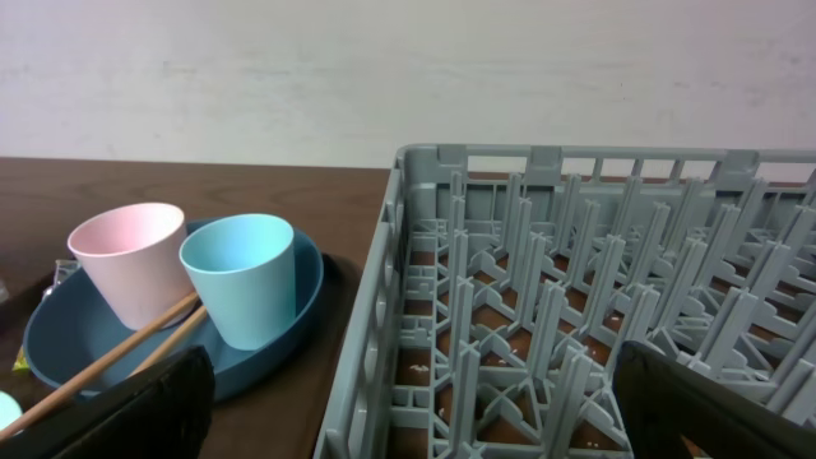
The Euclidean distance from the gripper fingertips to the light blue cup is 10 in.
